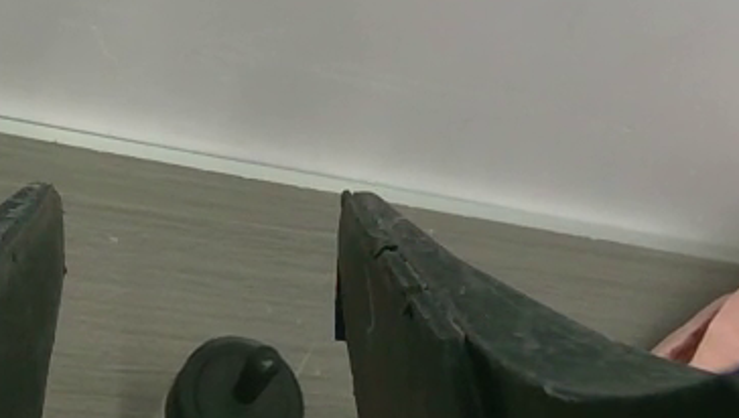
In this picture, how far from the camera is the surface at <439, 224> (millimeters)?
Approximately 691mm.
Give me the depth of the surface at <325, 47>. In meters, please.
Approximately 0.580m.
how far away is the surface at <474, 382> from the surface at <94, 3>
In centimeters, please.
Approximately 49.7cm.
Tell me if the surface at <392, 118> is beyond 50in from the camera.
Nope.
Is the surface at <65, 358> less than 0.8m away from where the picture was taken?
Yep.
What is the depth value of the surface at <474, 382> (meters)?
Approximately 0.080m.
